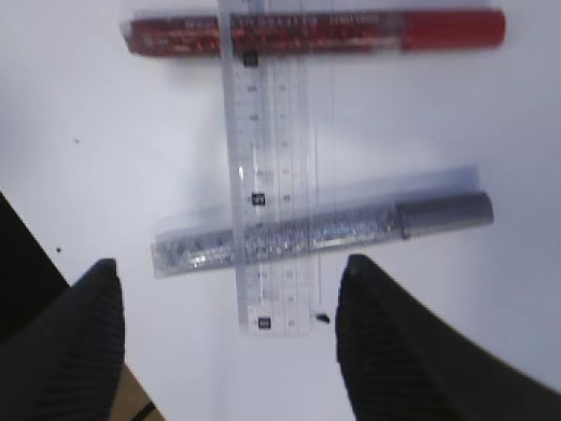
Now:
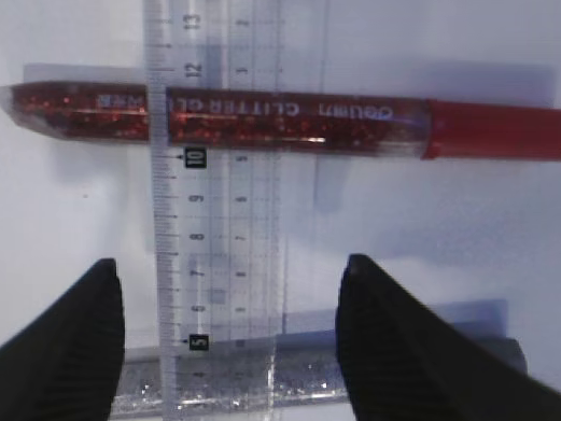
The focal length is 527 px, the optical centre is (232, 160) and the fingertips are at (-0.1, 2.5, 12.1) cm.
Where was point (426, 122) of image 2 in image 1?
[401, 24]
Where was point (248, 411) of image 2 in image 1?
[295, 255]
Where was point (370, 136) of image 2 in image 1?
[365, 34]
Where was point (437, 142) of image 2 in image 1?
[409, 39]
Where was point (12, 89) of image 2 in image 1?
[131, 24]
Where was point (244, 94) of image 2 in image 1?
[280, 14]
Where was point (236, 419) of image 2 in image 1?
[287, 264]
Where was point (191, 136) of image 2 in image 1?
[247, 45]
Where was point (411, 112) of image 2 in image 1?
[391, 17]
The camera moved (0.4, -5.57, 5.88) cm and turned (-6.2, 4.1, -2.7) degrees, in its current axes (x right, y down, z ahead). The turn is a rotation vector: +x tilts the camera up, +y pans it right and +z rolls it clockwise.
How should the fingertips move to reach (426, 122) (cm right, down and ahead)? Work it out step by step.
In image 1: (401, 24)
Lens distortion: small
With the camera's turn undone = (401, 24) rotated by (6.2, -4.1, 2.7) degrees = (373, -28)
Shift in y = -28 - 122 = -150 px
Pixels from centre = -28 - 160 = -188 px
Depth = (focal length * move down - pixels from centre * move ahead) / shift = (527 * (-5.57) - (-188) * 5.88) / (-150) = (-2935.39 - (-1105.44)) / (-150) = -1829.95 / (-150) = 12.2 cm
Right of the camera = (x - centre x) * depth / focal length = (426 - 232) * 12.2 / 527 = 4.5 cm
Down from the camera = (y - centre y) * depth / focal length = (122 - 160) * 12.2 / 527 = -0.9 cm
From the fingertips = (right, down, depth) - fingertips = (4.5, -0.9, 12.2) - (-0.1, 2.5, 12.1) = (4.6, -3.4, 0.1) cm
Between the fingers? no
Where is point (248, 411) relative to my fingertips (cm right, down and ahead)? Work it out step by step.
In image 1: (295, 255)
Lens distortion: small
With the camera's turn undone = (295, 255) rotated by (6.2, -4.1, 2.7) degrees = (253, 199)
Shift in y = 199 - 411 = -212 px
Pixels from centre = 199 - 160 = 39 px
Depth = (focal length * move down - pixels from centre * move ahead) / shift = (527 * (-5.57) - 39 * 5.88) / (-212) = (-2935.39 - 229.32) / (-212) = -3164.71 / (-212) = 14.9 cm
Right of the camera = (x - centre x) * depth / focal length = (248 - 232) * 14.9 / 527 = 0.5 cm
Down from the camera = (y - centre y) * depth / focal length = (411 - 160) * 14.9 / 527 = 7.1 cm
From the fingertips = (right, down, depth) - fingertips = (0.5, 7.1, 14.9) - (-0.1, 2.5, 12.1) = (0.6, 4.6, 2.8) cm
Between the fingers? no
